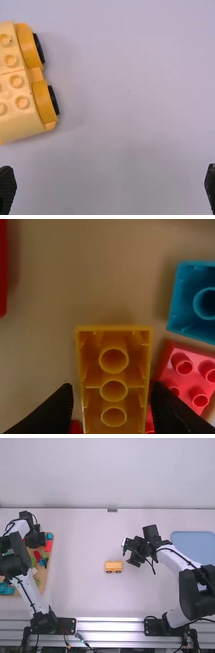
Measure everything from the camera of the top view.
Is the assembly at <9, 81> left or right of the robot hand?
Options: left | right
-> left
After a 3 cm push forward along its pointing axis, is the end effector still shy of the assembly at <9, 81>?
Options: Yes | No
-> Yes
